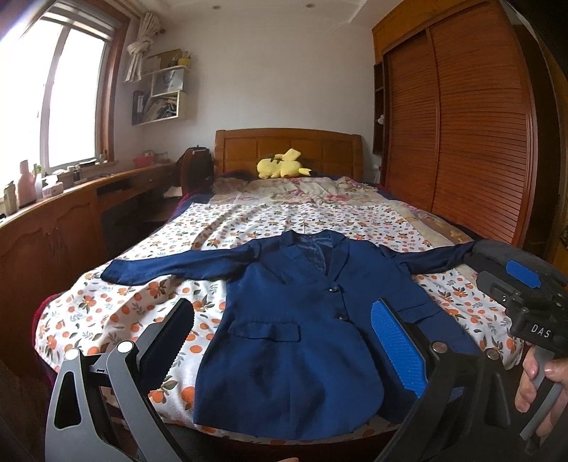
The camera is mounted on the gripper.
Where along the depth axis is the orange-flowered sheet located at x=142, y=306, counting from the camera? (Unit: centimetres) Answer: ~40 centimeters
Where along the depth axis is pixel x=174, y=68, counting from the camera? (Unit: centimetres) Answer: ~146 centimeters
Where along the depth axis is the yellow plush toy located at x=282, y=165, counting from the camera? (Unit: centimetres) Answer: ~186 centimeters
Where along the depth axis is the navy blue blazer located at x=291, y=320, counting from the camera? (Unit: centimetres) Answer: ~41 centimeters
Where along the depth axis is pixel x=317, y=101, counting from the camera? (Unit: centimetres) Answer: ~190 centimeters
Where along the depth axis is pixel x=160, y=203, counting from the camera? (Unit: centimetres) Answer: ~149 centimeters
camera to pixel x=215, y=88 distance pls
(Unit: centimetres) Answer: ~178 centimeters
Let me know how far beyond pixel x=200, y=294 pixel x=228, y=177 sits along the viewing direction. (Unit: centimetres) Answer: ~137 centimeters
